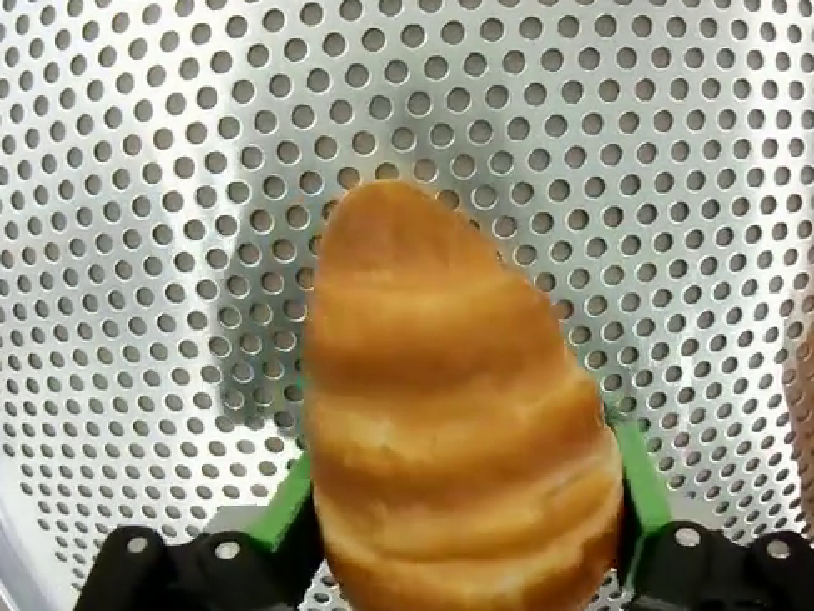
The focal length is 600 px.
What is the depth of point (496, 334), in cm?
9.6
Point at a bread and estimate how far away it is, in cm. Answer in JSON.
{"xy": [467, 473], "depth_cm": 9.2}
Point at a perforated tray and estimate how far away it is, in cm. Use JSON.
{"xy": [683, 82], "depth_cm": 12.5}
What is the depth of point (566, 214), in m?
0.130
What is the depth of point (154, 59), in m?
0.111
